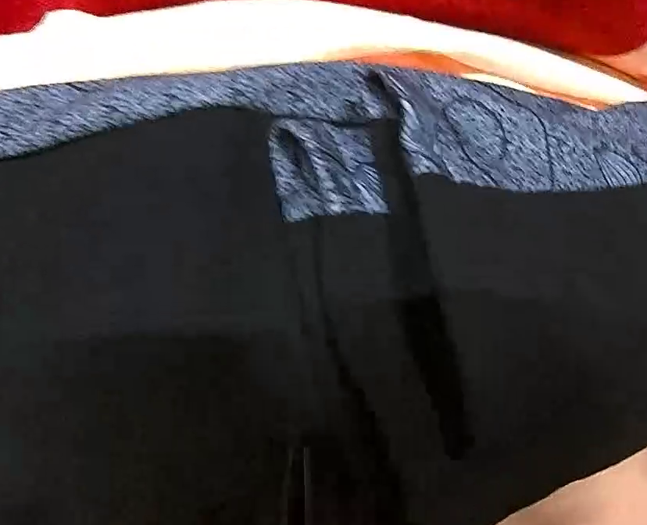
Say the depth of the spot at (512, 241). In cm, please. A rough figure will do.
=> It's 19 cm away.
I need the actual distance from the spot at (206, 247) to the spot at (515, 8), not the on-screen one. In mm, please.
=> About 193 mm.
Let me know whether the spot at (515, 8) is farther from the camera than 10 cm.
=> Yep.
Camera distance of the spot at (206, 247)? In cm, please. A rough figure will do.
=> Depth: 17 cm.
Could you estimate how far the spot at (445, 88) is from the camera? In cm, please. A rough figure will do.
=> It's 21 cm away.
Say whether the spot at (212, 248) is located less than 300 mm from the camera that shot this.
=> Yep.
